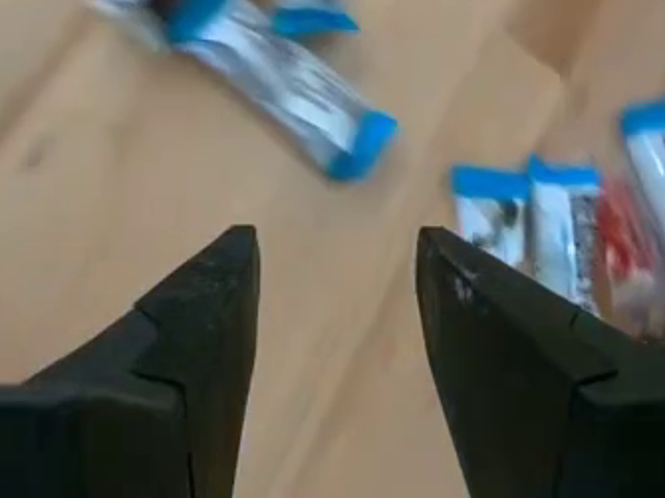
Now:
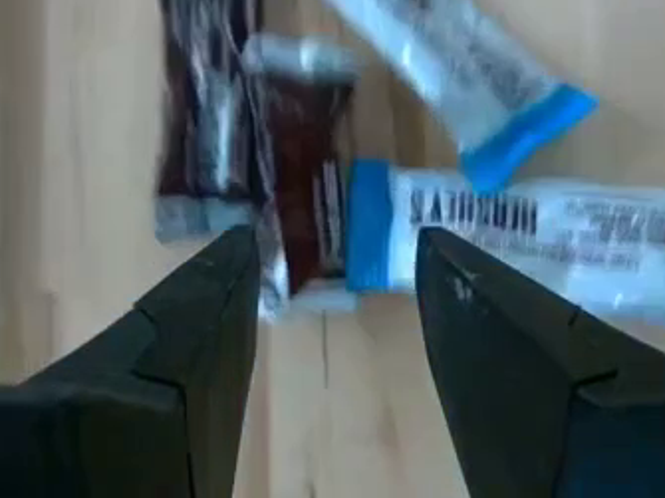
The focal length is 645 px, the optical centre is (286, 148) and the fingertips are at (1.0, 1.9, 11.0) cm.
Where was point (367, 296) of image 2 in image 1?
[170, 50]
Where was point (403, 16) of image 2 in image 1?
out of view
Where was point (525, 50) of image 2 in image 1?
out of view
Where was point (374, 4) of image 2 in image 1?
out of view
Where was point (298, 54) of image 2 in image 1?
out of view
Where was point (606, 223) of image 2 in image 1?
[325, 89]
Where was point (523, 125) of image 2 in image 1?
[322, 15]
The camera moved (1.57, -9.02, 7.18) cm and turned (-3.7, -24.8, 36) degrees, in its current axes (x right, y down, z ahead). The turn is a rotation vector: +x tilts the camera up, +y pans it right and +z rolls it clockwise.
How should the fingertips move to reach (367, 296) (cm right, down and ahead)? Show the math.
Match in image 1: (170, 50)
Lens distortion: small
Corrected for the turn = (170, 50) rotated by (3.7, 24.8, -36) degrees = (386, 11)
Disparity in y = 11 - 296 = -285 px
Pixels from centre = 11 - 148 = -137 px
Depth = (focal length * move down - pixels from centre * move ahead) / disparity = (645 * (-9.02) - (-137) * 7.18) / (-285) = (-5817.9 - (-983.66)) / (-285) = -4834.24 / (-285) = 17.0 cm
Right of the camera = (x - centre x) * depth / focal length = (367 - 286) * 17.0 / 645 = 2.1 cm
Down from the camera = (y - centre y) * depth / focal length = (296 - 148) * 17.0 / 645 = 3.9 cm
Offset = (right, down, depth) - fingertips = (2.1, 3.9, 17.0) - (1.0, 1.9, 11.0) = (1.1, 2.0, 6.0) cm
Between the fingers? no
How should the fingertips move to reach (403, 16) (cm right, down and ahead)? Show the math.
Match in image 1: out of view, so can't triangulate
Depth ≈ 15.4 cm
Right of the camera = (x - centre x) * depth / focal length = (403 - 286) * 15.4 / 645 = 2.8 cm
Down from the camera = (y - centre y) * depth / focal length = (16 - 148) * 15.4 / 645 = -3.2 cm
Offset = (right, down, depth) - fingertips = (2.8, -3.2, 15.4) - (1.0, 1.9, 11.0) = (1.8, -5.1, 4.4) cm
Between the fingers? no
